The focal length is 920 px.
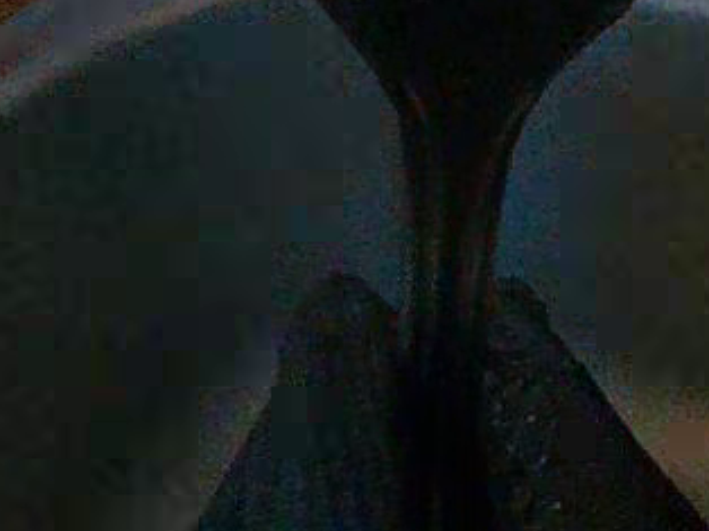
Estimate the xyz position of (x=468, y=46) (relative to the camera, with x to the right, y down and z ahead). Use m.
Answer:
(0.010, -0.020, 0.082)

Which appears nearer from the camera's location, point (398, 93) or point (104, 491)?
point (398, 93)

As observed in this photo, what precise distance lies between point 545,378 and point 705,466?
10.78 inches

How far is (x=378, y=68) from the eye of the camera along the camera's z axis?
86mm

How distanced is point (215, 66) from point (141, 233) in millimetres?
54

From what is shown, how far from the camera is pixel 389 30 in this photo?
8.3cm

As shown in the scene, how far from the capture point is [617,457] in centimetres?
6.8

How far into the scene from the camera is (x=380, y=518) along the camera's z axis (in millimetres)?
63

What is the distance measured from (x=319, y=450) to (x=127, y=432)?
234 mm

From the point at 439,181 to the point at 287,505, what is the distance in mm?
33

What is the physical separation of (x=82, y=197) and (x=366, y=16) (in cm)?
17.5

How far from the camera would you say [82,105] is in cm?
23.7

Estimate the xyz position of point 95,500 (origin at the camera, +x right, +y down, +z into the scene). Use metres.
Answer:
(-0.080, 0.072, 0.279)

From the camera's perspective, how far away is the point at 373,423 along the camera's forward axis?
0.235ft

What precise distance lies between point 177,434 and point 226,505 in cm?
25.1

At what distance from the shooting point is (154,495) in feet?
0.990

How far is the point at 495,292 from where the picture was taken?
90mm

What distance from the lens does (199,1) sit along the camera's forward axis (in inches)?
10.32

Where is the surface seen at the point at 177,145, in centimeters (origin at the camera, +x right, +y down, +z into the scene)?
(-5.2, -3.5, 26.7)

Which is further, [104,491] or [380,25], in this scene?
[104,491]
